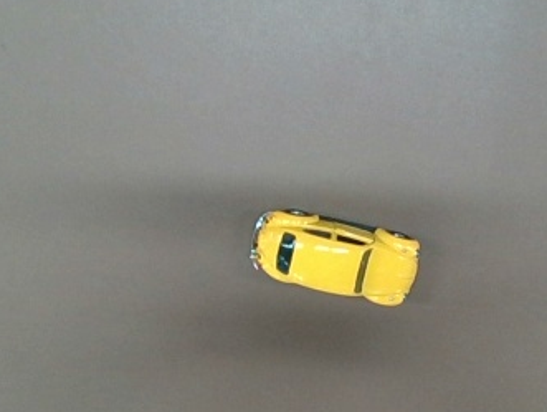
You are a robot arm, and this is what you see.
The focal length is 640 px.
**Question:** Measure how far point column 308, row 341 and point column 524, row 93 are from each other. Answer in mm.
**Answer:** 219 millimetres

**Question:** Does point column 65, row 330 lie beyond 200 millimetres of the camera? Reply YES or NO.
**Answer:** YES

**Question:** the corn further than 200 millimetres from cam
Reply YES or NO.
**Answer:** not found

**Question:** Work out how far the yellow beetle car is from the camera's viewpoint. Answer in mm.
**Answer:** 396 millimetres

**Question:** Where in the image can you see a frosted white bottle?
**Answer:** not in the image

